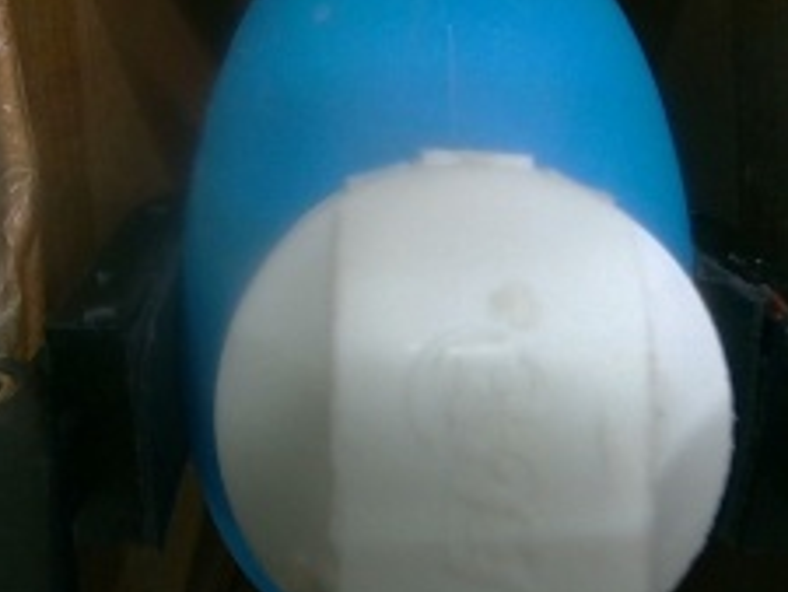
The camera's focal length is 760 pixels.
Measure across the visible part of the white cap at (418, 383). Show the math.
Actual span ≈ 4.1 cm
Opposite edges: (218, 383), (726, 383)
Span in pixels = 726 - 218 = 508 px
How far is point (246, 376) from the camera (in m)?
0.062
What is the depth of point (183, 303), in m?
0.080
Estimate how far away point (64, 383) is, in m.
0.068
